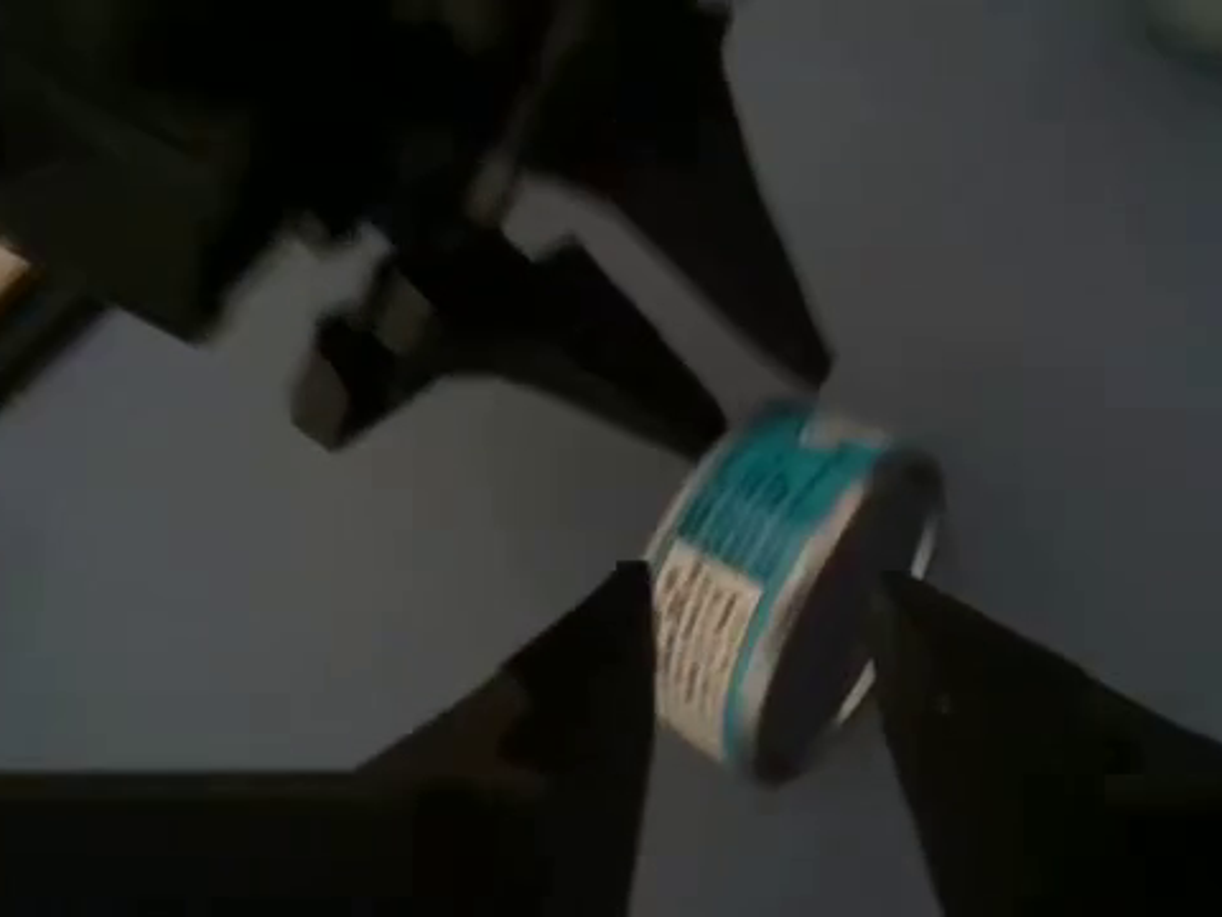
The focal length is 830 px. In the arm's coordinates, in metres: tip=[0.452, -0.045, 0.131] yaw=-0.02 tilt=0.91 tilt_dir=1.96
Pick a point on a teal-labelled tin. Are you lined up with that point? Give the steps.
Teal-labelled tin: pixel (790, 612)
Going straight down, the gripper lands at: (969, 735)
Offset right in the picture ~ -0.013 m
Offset up in the picture ~ 0.011 m
Picture right, in the arm's axes = (cos(yaw), sin(yaw)) = (cos(-0.02), sin(-0.02)) = (1.000, -0.020)
Picture up, in the arm's axes = (-sin(yaw), cos(yaw)) = (0.020, 1.000)
Move = offset right * picture right + offset up * picture up = -0.013 * (1.000, -0.020) + 0.011 * (0.020, 1.000) = (-0.013, 0.011) m
Target = tip + move = (0.452, -0.045) + (-0.013, 0.011) = (0.439, -0.034) m
Length of the move = sqrt((-0.013)**2 + 0.011**2) = 0.017 m
Lined up (within 0.02 m)? 0.017 < 0.02, so yes
